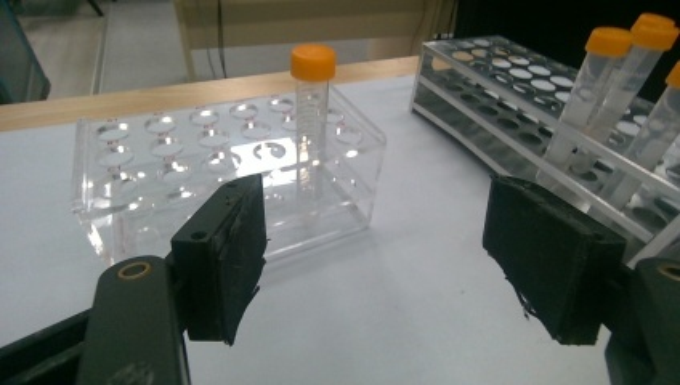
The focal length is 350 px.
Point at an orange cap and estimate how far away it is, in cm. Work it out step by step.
Location: (313, 56)
Edge pixels: (291, 62), (334, 62)
Apparent span = 334 − 291 = 43 px
True span ≈ 2.0 cm
Distance from the camera = focal length × true span ÷ apparent span = 350 × 2.0 ÷ 43 = 16.3 cm
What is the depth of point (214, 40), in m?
1.370
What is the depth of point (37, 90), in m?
1.434
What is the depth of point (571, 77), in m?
0.290
